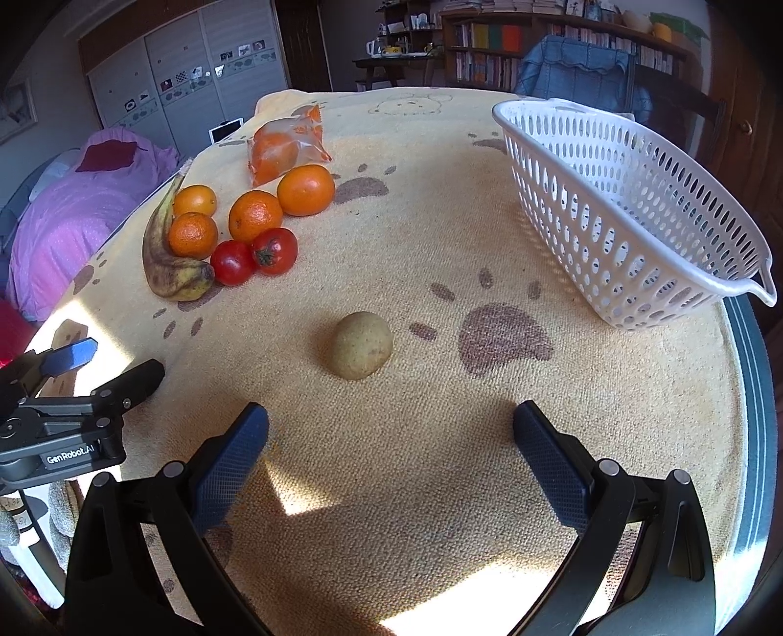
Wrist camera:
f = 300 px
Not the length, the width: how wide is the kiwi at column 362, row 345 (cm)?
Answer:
approximately 2.6 centimetres
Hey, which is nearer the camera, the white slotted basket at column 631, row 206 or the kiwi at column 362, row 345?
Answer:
the kiwi
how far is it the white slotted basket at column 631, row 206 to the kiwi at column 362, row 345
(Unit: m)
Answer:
approximately 0.239 metres
